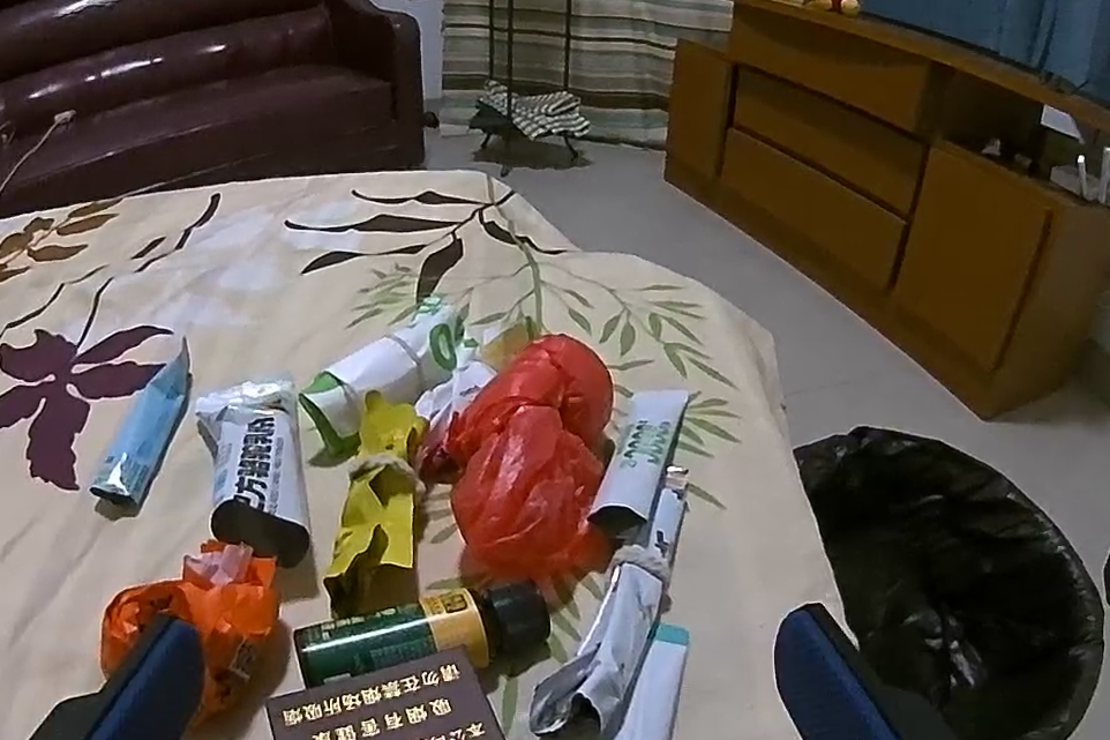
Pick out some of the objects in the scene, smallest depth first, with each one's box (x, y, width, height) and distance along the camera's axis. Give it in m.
orange plastic bag: [100, 540, 179, 184]; 0.185 m
green and yellow bottle: [293, 581, 257, 105]; 0.187 m
yellow crumpled wrapper: [324, 393, 102, 222]; 0.206 m
red plastic bag: [445, 335, 169, 245]; 0.209 m
blue tube: [88, 343, 102, 165]; 0.243 m

